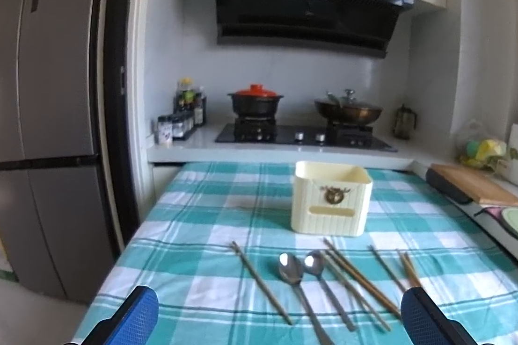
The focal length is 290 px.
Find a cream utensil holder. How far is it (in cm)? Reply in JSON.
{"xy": [331, 193], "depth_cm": 57.7}
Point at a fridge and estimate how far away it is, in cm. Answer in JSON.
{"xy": [45, 178], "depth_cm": 93.0}
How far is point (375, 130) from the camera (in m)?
1.586
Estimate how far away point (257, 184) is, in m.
0.863
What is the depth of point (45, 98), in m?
0.797
